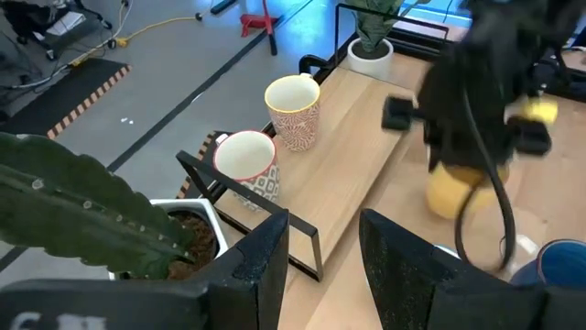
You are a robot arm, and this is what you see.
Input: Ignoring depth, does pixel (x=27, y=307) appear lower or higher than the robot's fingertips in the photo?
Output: lower
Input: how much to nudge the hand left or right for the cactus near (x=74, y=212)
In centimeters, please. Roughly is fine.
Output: left by 16 cm
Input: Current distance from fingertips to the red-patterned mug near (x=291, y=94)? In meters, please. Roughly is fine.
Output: 0.40 m
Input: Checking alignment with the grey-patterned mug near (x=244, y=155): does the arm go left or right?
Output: left
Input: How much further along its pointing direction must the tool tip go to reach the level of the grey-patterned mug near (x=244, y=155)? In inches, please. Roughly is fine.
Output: 12 in
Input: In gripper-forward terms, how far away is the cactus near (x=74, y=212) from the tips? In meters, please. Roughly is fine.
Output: 0.08 m
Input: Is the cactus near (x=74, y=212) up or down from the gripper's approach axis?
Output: down
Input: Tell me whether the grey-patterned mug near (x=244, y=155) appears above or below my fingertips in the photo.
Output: above
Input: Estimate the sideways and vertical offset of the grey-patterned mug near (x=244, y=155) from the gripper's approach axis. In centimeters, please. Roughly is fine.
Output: left by 8 cm, down by 7 cm
